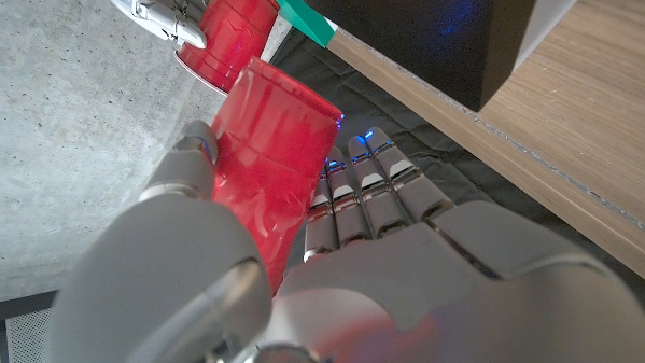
3D dist the spot at (380, 30) to the spot at (586, 58) ... 5.9 inches
depth at the spot at (440, 119) ... 22.3 inches
front-most of the spot at (380, 30), the spot at (132, 70) ... the spot at (380, 30)
